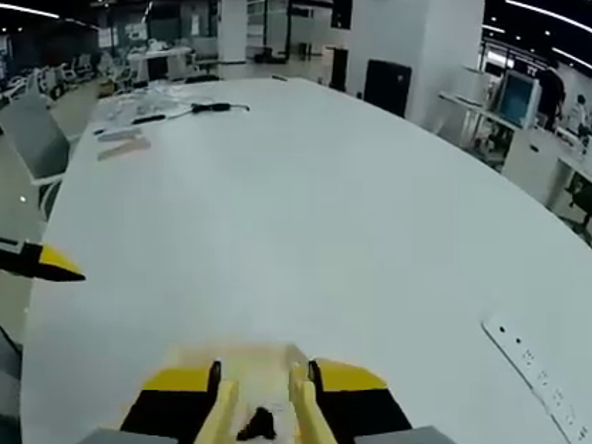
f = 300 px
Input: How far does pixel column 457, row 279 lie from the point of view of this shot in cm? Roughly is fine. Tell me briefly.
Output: Estimated at 41 centimeters.
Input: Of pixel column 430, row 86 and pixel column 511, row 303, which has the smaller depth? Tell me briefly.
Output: Pixel column 511, row 303, by the look of it.
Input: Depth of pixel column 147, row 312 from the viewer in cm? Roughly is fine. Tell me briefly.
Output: The depth is 32 centimeters.
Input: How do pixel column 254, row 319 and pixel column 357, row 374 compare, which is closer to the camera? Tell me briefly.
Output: Pixel column 357, row 374 is nearer.
